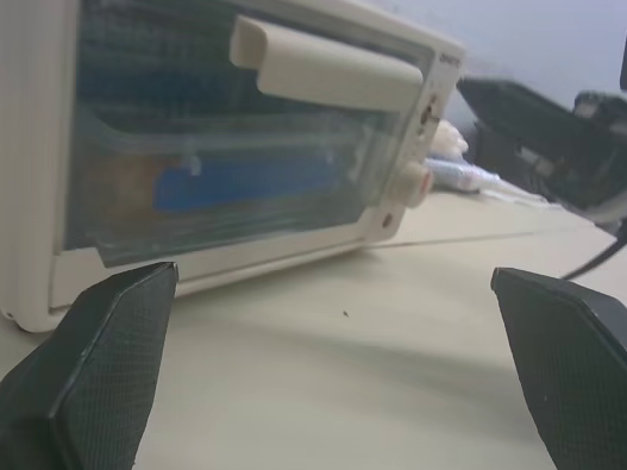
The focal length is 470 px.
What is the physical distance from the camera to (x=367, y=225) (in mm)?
383

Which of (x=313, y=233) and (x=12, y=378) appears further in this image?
(x=313, y=233)

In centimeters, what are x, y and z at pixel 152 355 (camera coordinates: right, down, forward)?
(-2.9, 2.2, 8.4)

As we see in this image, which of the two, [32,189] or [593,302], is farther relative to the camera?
[32,189]

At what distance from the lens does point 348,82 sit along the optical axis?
0.762 ft

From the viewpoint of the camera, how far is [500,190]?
706 millimetres

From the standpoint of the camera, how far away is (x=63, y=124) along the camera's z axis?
0.585 feet

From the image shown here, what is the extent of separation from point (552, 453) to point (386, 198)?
314 millimetres

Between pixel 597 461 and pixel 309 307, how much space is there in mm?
249

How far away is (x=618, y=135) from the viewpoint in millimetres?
239

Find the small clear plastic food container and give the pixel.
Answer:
[221, 186]

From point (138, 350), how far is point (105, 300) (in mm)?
11

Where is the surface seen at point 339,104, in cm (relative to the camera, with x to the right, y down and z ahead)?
(1.3, -6.6, 23.9)

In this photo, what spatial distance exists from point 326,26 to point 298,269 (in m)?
0.17

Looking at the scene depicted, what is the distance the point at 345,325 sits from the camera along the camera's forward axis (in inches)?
12.02

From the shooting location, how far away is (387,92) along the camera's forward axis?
25.2cm

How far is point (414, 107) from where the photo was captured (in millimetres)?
347

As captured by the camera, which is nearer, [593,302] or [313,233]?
[593,302]
